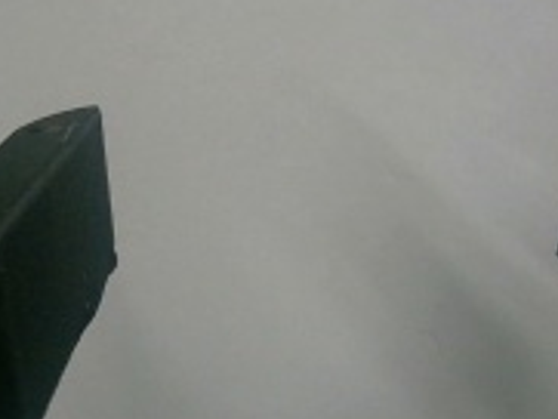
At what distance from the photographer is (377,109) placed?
179mm

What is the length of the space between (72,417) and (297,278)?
2.50 inches

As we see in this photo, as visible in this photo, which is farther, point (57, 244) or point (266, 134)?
point (266, 134)

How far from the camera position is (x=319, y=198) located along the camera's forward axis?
17.2 cm

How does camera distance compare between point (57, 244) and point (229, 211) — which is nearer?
point (57, 244)

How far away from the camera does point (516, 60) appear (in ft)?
0.567

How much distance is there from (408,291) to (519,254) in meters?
0.026

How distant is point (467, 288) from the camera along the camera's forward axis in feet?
0.493

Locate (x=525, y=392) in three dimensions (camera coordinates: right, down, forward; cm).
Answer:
(5.0, 3.7, 13.7)

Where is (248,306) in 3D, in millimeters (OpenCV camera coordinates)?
(-7, 23, 164)

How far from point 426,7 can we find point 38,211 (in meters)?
0.144

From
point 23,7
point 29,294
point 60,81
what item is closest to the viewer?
point 29,294

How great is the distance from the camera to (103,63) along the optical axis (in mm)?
219

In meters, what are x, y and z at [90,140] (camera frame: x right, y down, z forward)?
(-0.027, -0.010, 0.096)

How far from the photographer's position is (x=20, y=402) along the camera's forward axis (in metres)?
0.076

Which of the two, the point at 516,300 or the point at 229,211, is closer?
the point at 516,300

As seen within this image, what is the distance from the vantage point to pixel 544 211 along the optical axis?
153 mm

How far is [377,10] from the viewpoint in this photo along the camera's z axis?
194 millimetres

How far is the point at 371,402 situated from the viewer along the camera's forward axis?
0.146 m

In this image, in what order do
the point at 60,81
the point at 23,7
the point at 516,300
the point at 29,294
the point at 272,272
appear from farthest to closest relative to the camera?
1. the point at 23,7
2. the point at 60,81
3. the point at 272,272
4. the point at 516,300
5. the point at 29,294

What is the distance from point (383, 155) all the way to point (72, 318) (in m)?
0.102

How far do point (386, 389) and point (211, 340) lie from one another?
44 mm

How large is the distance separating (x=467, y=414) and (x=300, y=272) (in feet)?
0.162
